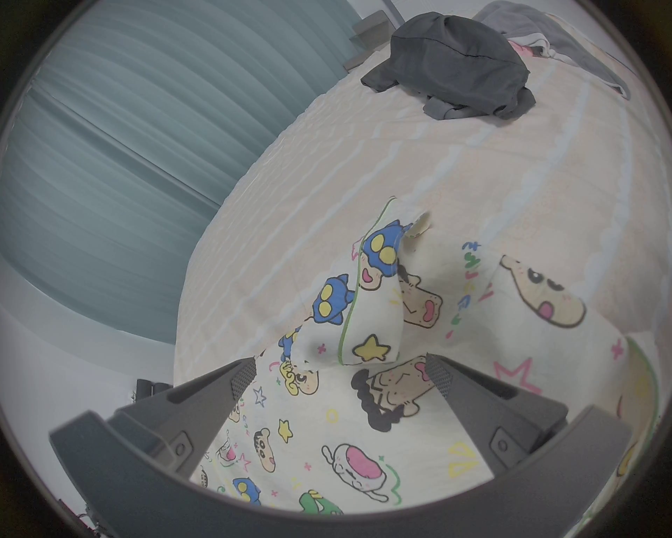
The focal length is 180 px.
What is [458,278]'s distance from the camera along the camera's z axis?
0.104 metres

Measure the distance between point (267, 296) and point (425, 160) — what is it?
254 millimetres

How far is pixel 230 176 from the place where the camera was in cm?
99.0

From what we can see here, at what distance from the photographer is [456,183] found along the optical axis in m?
0.133

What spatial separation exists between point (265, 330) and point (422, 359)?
0.182m

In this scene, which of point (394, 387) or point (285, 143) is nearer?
point (394, 387)

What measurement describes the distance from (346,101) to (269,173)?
12.31 inches

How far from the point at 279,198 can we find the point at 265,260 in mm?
156

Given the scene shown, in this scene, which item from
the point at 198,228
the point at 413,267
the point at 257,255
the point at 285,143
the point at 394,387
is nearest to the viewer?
the point at 394,387

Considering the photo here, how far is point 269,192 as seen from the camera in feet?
1.364

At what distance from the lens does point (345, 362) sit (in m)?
0.114

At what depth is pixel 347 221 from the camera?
0.199 metres

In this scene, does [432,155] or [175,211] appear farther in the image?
[175,211]

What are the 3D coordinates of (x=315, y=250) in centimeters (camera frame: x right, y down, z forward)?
(-2.4, -2.2, 21.3)

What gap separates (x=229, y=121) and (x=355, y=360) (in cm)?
131.3

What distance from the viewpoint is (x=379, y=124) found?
0.245 metres

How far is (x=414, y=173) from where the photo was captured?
16.6 centimetres

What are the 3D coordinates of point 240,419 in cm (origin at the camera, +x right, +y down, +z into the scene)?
(-12.4, 19.5, 17.6)

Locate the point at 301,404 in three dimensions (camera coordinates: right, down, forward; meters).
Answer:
(-0.031, 0.121, 0.137)

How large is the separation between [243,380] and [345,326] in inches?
2.72

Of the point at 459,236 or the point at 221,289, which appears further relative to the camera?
the point at 221,289

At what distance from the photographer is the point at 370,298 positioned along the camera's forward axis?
114mm

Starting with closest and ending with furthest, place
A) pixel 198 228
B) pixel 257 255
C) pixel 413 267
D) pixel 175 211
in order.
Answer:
pixel 413 267 → pixel 257 255 → pixel 175 211 → pixel 198 228
